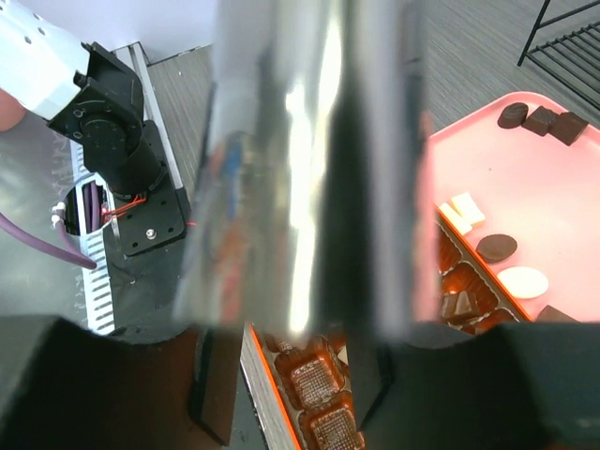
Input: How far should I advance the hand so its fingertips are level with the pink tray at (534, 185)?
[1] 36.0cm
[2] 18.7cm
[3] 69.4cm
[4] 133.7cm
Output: 2
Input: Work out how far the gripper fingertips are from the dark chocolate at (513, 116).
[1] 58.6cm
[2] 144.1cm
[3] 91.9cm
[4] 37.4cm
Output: 4
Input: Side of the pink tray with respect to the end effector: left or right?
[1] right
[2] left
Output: 1
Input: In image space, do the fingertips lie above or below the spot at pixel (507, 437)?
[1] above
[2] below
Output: 1
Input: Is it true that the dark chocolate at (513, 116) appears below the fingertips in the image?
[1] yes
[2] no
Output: 2
